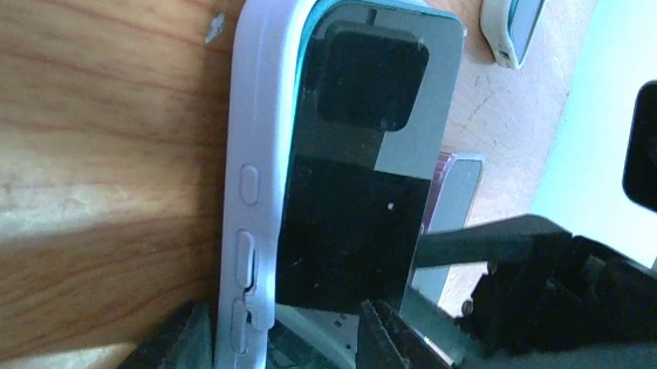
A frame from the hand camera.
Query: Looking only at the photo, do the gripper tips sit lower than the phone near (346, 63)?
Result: yes
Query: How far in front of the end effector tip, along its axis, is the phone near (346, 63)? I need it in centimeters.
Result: 1.0cm
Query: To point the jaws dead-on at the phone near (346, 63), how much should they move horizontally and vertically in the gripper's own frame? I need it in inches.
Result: right by 0.4in, then up by 2.1in
